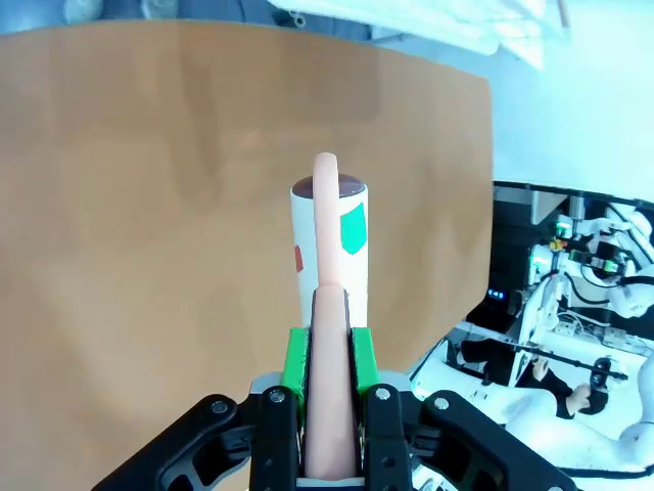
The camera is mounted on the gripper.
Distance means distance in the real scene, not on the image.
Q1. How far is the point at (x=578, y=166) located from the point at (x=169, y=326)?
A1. 1455 mm

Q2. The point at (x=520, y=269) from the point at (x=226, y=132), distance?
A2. 1759 mm

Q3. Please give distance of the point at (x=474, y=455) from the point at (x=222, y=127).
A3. 348 mm

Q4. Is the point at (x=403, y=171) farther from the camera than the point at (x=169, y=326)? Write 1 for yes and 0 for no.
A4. 1

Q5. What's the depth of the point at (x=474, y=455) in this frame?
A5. 82 mm

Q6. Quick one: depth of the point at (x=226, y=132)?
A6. 349 mm

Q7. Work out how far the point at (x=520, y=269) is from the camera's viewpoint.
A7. 1713 mm

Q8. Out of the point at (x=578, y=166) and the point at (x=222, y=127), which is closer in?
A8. the point at (x=222, y=127)

